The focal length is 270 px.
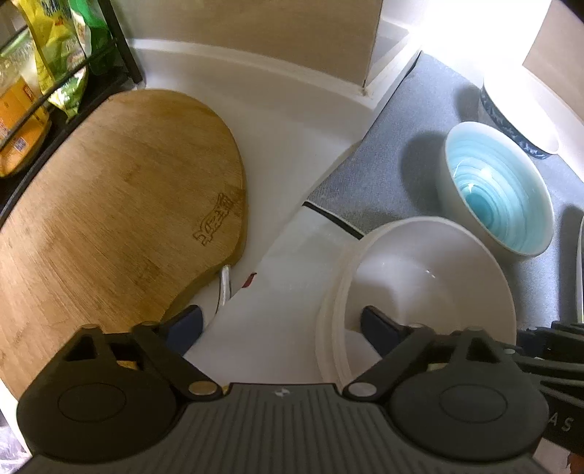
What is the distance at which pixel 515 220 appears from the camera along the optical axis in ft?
0.595

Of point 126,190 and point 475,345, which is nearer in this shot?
point 475,345

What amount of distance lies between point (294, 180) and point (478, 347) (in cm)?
17.0

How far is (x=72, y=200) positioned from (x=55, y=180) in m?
0.054

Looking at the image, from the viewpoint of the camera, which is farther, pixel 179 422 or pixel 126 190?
pixel 126 190

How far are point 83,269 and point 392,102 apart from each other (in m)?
0.307

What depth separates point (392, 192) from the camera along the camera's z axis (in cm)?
19.7

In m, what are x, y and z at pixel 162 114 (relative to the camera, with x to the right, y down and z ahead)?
(-0.117, -0.127, 0.225)

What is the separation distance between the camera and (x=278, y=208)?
199 mm

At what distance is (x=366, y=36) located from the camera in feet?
0.436

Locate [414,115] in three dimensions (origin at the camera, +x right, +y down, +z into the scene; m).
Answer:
(0.129, -0.128, 0.224)

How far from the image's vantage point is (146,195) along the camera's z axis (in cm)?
18.9

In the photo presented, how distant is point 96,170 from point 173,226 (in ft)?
0.384

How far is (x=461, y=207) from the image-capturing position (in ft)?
0.467

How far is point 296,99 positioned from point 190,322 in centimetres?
18.9

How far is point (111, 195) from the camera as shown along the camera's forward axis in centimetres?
19.2

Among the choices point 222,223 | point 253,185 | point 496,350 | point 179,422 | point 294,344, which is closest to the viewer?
point 179,422

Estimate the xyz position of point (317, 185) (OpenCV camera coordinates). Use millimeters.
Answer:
(26, -45, 203)

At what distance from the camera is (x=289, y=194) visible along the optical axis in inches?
7.98

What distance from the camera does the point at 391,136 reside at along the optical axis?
0.701 ft

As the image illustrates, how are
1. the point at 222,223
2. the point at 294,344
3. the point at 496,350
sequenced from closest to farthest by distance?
the point at 496,350 < the point at 294,344 < the point at 222,223

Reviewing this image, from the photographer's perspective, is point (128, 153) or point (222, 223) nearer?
point (222, 223)
